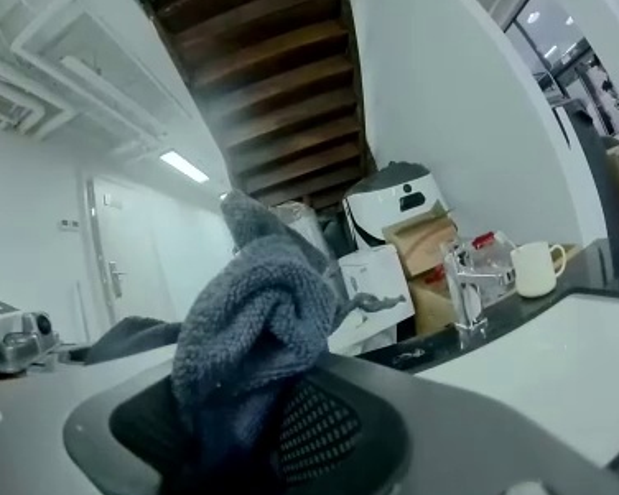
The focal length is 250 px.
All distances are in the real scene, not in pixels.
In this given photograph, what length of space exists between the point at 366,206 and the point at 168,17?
1.674m

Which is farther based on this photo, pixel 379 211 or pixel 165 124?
pixel 165 124

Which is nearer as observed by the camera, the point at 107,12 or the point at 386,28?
the point at 107,12

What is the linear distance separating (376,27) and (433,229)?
4.384ft

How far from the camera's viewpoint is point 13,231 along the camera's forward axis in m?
0.901

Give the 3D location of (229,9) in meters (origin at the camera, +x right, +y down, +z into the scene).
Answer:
(-0.418, -1.510, 1.114)

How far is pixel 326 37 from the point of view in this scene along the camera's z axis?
1367mm

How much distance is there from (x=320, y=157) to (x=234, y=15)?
4.575ft

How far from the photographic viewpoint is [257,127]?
5.901 ft

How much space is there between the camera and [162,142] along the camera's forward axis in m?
2.168

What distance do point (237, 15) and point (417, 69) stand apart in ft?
3.699

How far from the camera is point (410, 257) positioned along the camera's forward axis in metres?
1.141

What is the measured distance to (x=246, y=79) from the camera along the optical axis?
152.7 cm

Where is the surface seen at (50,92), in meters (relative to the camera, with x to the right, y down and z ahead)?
(-1.635, -1.005, 0.872)

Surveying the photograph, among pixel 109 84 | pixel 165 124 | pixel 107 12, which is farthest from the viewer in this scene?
pixel 165 124

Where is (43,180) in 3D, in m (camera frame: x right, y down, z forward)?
(-1.977, -0.478, 1.167)

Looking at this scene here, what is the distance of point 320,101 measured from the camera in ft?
5.941

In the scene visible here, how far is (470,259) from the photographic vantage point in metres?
0.444

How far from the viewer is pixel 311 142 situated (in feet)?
6.687

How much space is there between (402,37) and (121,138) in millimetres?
2567

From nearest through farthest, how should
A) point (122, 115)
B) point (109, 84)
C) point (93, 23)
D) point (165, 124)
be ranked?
1. point (93, 23)
2. point (109, 84)
3. point (122, 115)
4. point (165, 124)

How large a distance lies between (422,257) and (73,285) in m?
2.246
